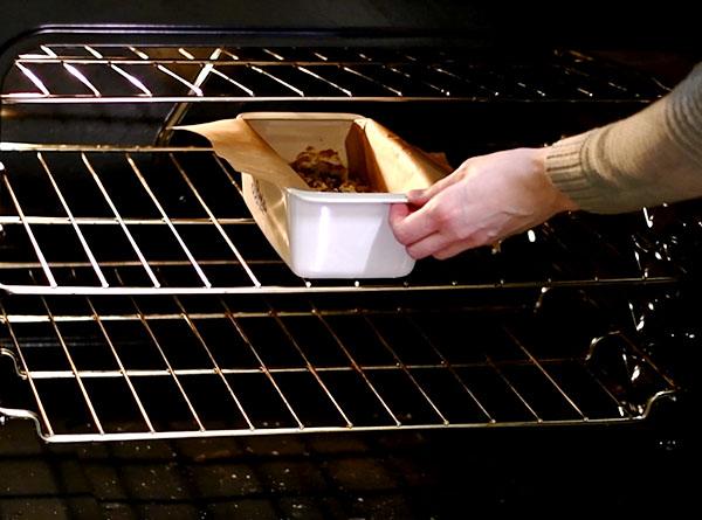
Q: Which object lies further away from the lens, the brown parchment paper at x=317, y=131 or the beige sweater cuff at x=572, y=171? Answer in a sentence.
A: Of the brown parchment paper at x=317, y=131 and the beige sweater cuff at x=572, y=171, the one farther from the camera is the brown parchment paper.
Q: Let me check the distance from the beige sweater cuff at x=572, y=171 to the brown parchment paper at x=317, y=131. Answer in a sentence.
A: As the crow flies, the beige sweater cuff at x=572, y=171 to the brown parchment paper at x=317, y=131 is 34.5 cm.
